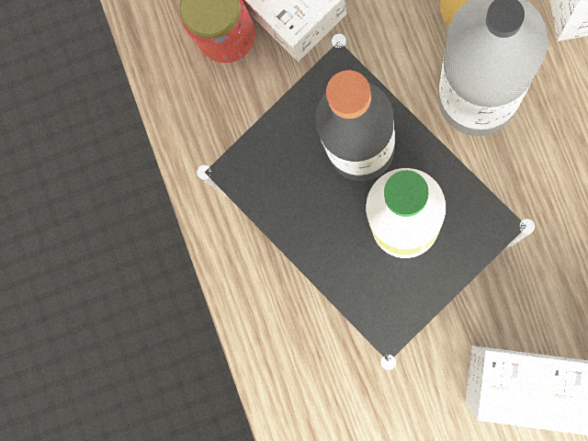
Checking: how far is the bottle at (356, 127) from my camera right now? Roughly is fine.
around 30 inches
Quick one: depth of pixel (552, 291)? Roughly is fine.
around 44 inches
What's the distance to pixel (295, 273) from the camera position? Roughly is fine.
around 45 inches
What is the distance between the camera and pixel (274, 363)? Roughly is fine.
around 45 inches
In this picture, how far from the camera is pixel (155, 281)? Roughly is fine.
around 77 inches
